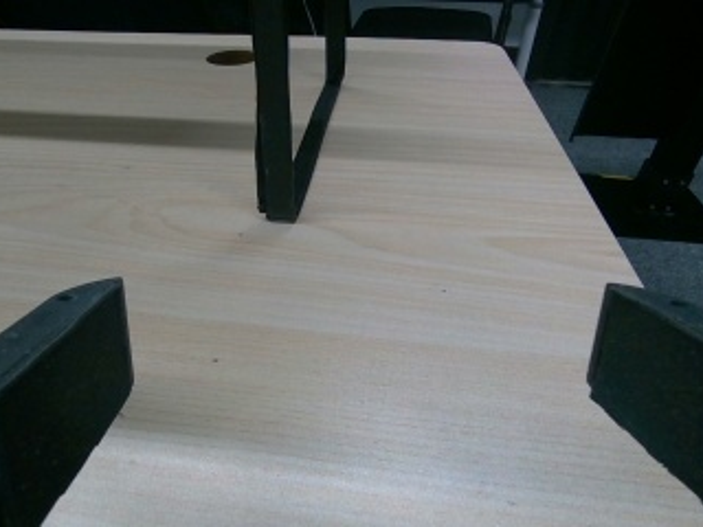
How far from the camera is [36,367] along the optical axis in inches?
2.39

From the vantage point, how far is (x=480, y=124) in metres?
0.32

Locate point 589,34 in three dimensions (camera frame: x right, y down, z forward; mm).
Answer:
(981, -950, 2044)

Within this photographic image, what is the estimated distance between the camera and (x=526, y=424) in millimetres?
147

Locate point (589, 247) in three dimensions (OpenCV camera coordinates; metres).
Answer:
(0.105, -0.007, 0.220)

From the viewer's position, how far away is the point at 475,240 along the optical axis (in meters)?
0.22

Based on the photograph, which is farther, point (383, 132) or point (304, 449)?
point (383, 132)

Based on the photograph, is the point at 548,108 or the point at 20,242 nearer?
the point at 20,242

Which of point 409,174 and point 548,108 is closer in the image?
point 409,174

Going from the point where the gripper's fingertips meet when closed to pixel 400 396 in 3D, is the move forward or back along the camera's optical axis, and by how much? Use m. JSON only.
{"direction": "forward", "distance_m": 0.039}

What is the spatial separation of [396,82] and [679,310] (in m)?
0.34

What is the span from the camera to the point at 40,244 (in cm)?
20.4

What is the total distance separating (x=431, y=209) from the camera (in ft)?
0.78

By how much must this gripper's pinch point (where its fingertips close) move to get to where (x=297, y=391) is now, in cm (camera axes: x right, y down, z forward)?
(-1.7, 3.5, 3.8)

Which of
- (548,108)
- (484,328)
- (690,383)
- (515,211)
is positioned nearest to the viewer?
(690,383)

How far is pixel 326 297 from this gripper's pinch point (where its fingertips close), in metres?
0.07

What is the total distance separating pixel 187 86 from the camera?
1.204ft

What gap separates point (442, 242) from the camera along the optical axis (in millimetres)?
218

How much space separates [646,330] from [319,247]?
0.486 feet

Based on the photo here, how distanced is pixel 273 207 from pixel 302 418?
10.4 centimetres

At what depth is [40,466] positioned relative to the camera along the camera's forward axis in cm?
6.2

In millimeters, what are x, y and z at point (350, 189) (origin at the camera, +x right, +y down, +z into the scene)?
(-1, -38, 250)

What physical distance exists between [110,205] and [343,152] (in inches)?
5.21

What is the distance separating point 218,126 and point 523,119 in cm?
20.5

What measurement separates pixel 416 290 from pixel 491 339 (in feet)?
0.11

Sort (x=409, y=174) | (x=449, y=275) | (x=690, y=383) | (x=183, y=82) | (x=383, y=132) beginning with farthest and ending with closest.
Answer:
(x=183, y=82) → (x=383, y=132) → (x=409, y=174) → (x=449, y=275) → (x=690, y=383)

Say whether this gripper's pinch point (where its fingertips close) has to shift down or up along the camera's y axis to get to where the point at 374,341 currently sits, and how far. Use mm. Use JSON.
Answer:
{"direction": "down", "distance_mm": 21}
